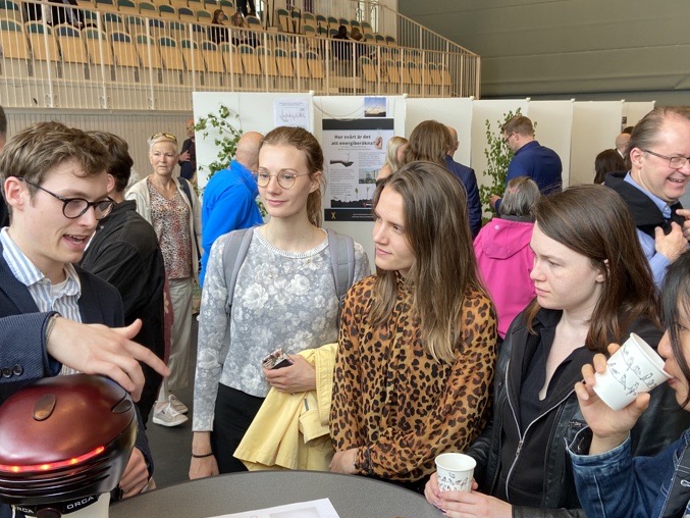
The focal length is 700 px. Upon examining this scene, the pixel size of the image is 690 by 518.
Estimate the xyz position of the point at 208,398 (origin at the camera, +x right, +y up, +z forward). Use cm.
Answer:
(-43, -45, 226)

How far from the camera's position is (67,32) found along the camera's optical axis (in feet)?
31.1

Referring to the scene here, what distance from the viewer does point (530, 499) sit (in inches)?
61.4

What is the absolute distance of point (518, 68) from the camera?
50.8ft

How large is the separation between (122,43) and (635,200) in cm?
908

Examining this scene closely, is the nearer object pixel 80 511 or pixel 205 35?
pixel 80 511

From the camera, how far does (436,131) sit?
4.77m

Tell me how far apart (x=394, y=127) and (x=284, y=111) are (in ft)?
3.04

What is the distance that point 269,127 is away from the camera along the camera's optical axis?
6075 mm

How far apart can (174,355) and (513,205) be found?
2271mm

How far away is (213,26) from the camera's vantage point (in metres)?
11.5

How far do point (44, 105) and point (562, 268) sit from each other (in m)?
8.68

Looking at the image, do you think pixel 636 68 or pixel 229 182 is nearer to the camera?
pixel 229 182

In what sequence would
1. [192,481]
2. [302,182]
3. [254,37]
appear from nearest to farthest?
[192,481] < [302,182] < [254,37]

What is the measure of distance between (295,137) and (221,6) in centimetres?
1256

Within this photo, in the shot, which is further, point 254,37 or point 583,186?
point 254,37

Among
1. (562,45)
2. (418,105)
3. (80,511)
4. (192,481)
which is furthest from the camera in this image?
(562,45)

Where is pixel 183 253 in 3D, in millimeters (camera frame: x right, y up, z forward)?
(-1000, 32, 4444)

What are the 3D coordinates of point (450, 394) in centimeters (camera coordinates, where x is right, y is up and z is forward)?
(27, -34, 176)

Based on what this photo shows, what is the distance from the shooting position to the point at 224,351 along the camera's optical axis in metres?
2.32

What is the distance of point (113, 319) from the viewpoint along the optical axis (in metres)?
1.74

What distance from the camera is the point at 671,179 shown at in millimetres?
2606

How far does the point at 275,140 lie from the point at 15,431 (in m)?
1.49
